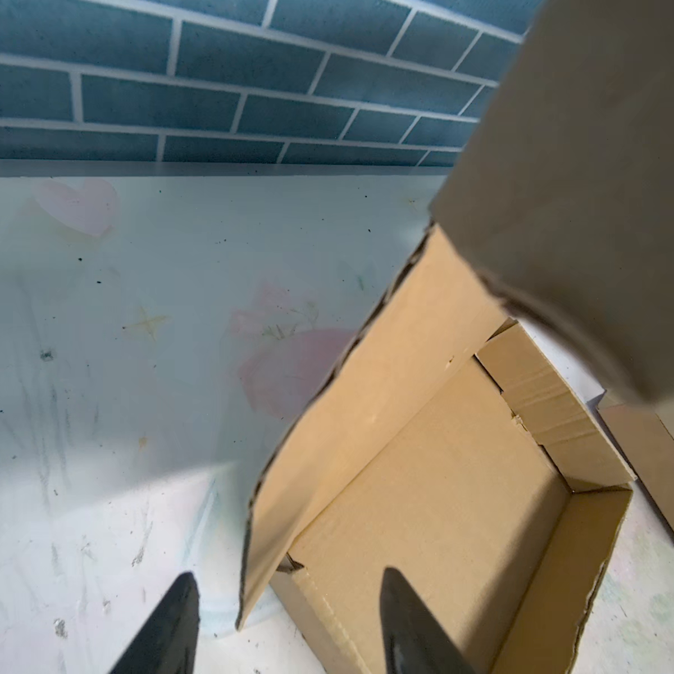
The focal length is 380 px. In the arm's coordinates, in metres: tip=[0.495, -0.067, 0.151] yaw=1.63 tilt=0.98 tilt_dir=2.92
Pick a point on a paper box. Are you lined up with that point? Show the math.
Paper box: at (414, 478)
Going straight down, the gripper lands at: (183, 578)
Gap right in the picture ≈ 0.171 m
Gap up in the picture ≈ 0.062 m
Picture right, in the arm's axes = (cos(yaw), sin(yaw)) = (cos(1.63), sin(1.63)) = (-0.059, 0.998)
Picture up, in the arm's axes = (-sin(yaw), cos(yaw)) = (-0.998, -0.059)
Move = gap right * picture right + gap up * picture up = 0.171 * (-0.059, 0.998) + 0.062 * (-0.998, -0.059) = (-0.072, 0.167) m
New position = tip + move = (0.495, -0.067) + (-0.072, 0.167) = (0.423, 0.100) m
Length of the move = sqrt((-0.072)^2 + 0.167^2) = 0.182 m
Lined up (within 0.02 m)? 0.182 >= 0.02, so no
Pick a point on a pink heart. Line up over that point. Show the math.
Pink heart: at (85, 209)
Going straight down, the gripper lands at: (183, 578)
Gap right in the picture ≈ -0.094 m
Gap up in the picture ≈ 0.219 m
Picture right, in the arm's axes = (cos(yaw), sin(yaw)) = (cos(1.63), sin(1.63)) = (-0.059, 0.998)
Picture up, in the arm's axes = (-sin(yaw), cos(yaw)) = (-0.998, -0.059)
Move = gap right * picture right + gap up * picture up = -0.094 * (-0.059, 0.998) + 0.219 * (-0.998, -0.059) = (-0.213, -0.107) m
New position = tip + move = (0.495, -0.067) + (-0.213, -0.107) = (0.282, -0.174) m
Length of the move = sqrt((-0.213)^2 + (-0.107)^2) = 0.238 m
Already lined up (within 0.02 m)? 0.238 >= 0.02, so no
